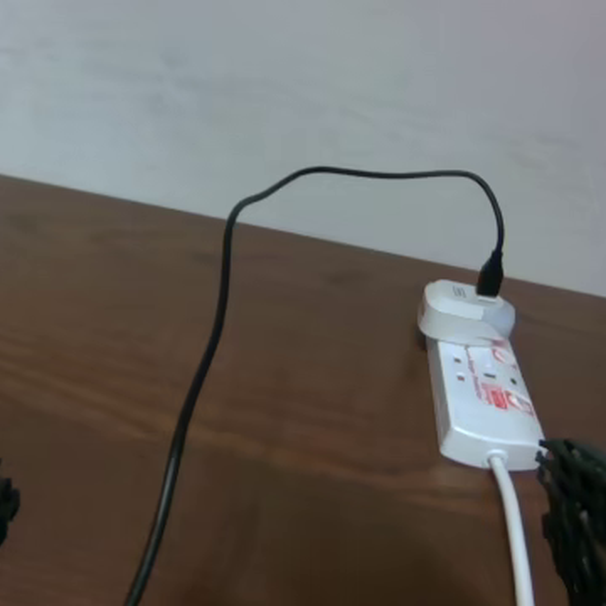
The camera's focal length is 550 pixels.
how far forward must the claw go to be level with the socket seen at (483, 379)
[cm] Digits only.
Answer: 25.2
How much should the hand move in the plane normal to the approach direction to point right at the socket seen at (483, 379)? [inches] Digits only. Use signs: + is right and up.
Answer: +6.0, -5.4
